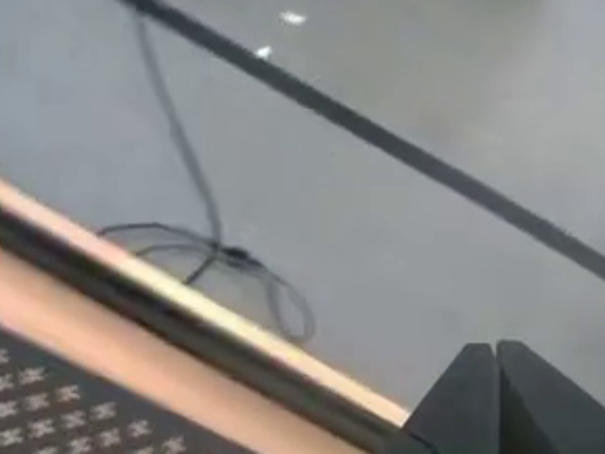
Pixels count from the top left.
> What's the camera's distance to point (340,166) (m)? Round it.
about 1.66 meters
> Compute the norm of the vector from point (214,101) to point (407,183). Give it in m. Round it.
about 0.50 meters
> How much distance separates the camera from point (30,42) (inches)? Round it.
about 66 inches
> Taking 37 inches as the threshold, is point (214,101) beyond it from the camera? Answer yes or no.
yes
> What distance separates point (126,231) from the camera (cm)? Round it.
about 147 centimeters
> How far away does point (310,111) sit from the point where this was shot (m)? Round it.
about 1.74 meters
